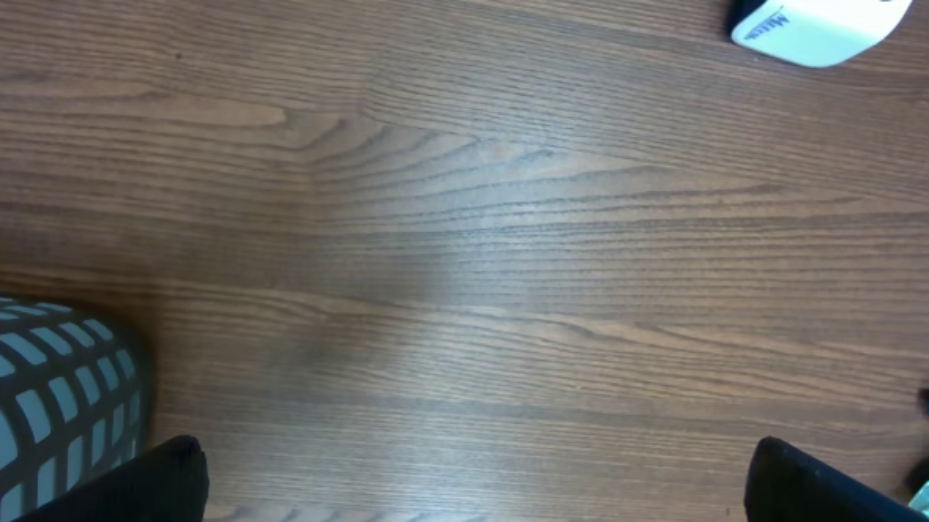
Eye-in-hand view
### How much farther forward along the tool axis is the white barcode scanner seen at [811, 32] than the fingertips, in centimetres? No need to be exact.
31 centimetres.

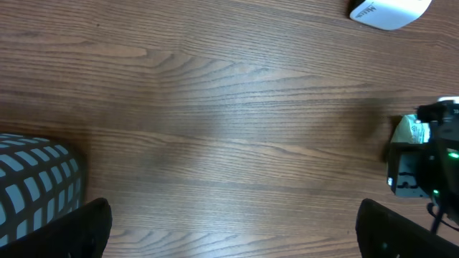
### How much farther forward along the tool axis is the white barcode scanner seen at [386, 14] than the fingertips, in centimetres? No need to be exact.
31 centimetres.

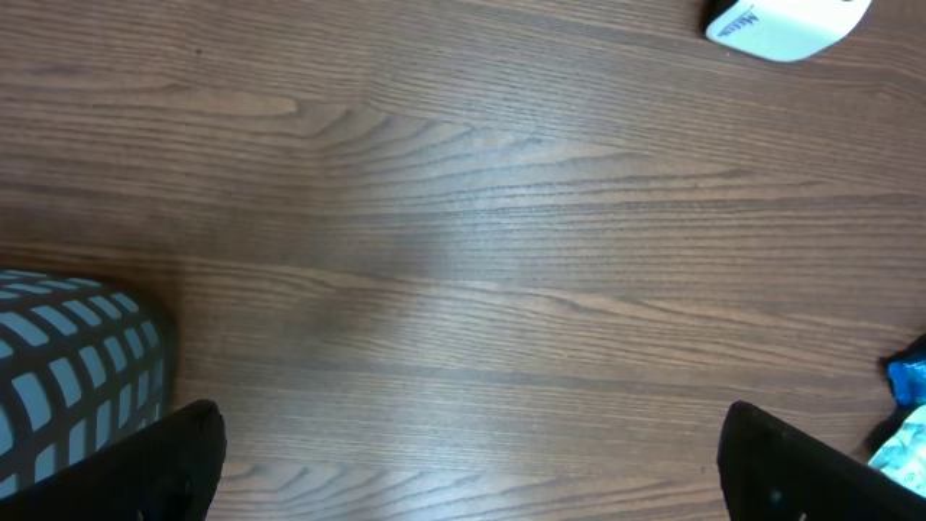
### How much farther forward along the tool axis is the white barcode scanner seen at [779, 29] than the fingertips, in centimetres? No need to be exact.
31 centimetres.

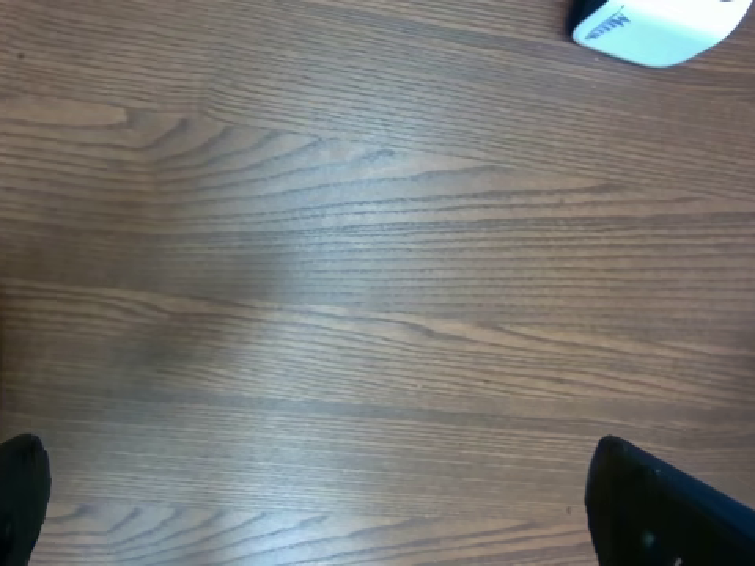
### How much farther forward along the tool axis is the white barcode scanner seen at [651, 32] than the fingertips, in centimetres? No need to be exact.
31 centimetres.

